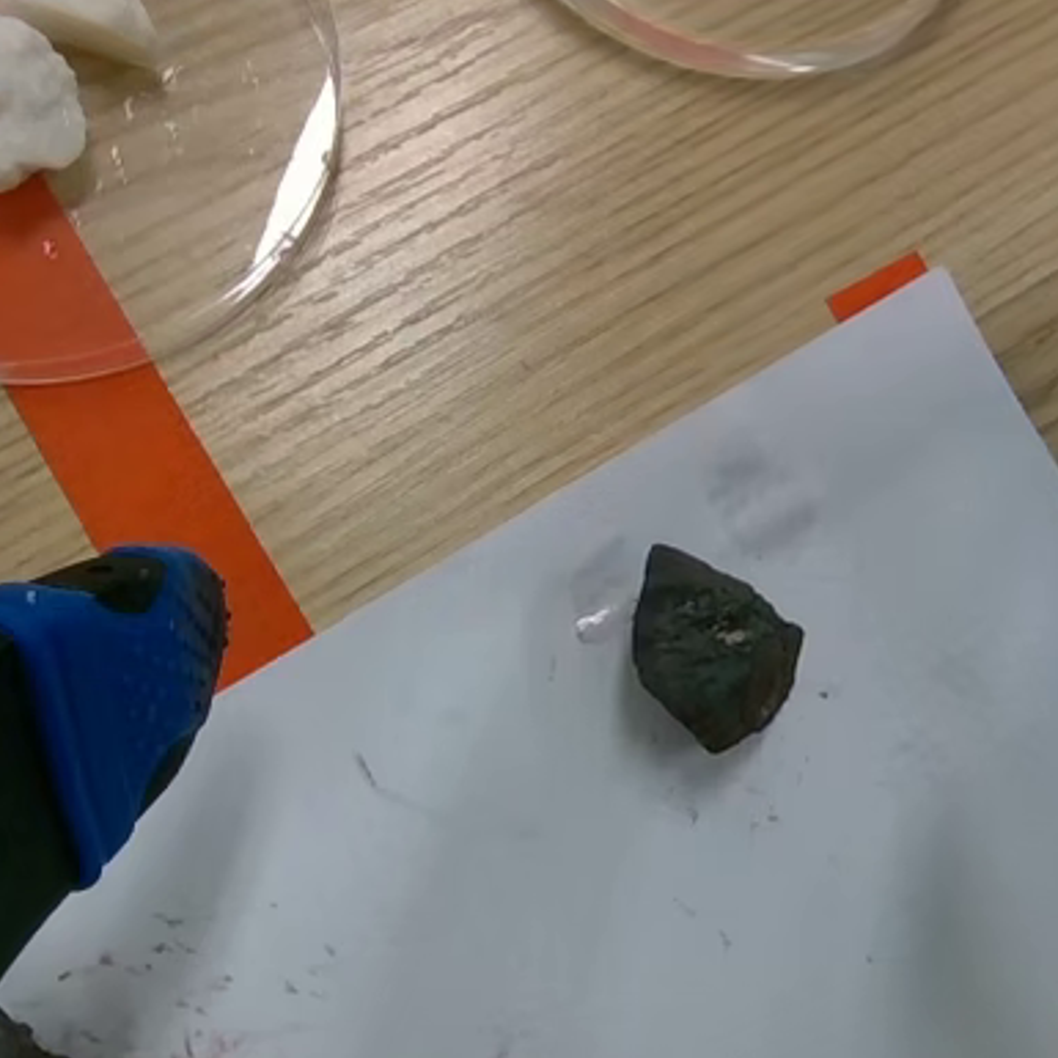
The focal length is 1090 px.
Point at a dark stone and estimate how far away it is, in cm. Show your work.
Position in the image: (718, 652)
Edges: (641, 595), (776, 708)
Size in the image = sqrt((776 - 641)^2 + (708 - 595)^2) = 176 px
Real size: about 2.4 cm
Distance = focal length * real size / size in the image = 1090 * 2.4 / 176 = 14.9 cm
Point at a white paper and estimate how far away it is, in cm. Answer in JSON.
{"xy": [454, 952], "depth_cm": 14.7}
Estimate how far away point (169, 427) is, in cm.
15.4
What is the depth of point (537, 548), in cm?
15.8
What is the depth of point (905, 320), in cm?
17.3
